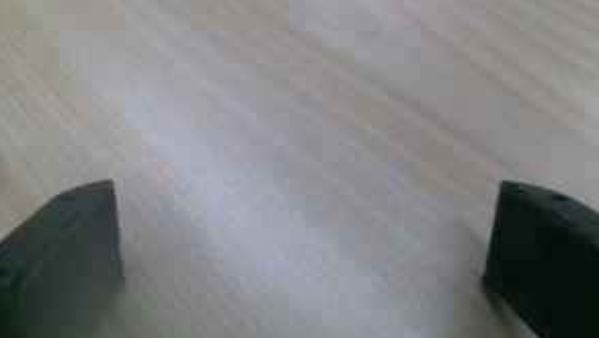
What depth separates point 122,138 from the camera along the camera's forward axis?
0.12 metres

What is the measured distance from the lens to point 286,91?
12.8 cm

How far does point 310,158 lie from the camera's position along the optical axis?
0.385 feet

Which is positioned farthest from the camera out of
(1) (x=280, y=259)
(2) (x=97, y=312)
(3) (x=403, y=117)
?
(3) (x=403, y=117)

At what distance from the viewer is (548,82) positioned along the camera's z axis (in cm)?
13.5

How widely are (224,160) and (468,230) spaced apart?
62 millimetres

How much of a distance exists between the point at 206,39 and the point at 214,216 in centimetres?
5.9

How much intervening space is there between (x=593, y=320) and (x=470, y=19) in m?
0.10

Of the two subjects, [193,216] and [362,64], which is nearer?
[193,216]

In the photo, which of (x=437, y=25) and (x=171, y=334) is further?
(x=437, y=25)

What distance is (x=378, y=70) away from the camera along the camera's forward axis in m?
0.13

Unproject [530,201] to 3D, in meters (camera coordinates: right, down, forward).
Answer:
(0.040, 0.006, 0.080)

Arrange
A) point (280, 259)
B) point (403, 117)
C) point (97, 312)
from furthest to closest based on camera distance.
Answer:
point (403, 117)
point (280, 259)
point (97, 312)

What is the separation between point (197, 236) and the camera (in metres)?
0.10

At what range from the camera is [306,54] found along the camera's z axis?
13.5cm

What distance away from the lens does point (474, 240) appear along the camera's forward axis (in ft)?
0.36

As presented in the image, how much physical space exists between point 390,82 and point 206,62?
5.4 cm

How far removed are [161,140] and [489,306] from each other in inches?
3.51

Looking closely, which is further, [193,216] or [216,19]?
[216,19]

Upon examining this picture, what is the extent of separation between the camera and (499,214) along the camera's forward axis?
0.09 m

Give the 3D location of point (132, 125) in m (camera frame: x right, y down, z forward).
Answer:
(-0.046, -0.012, 0.119)

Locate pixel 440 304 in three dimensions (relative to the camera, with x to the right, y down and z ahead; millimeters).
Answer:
(31, 30, 101)

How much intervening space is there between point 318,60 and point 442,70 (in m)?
0.04
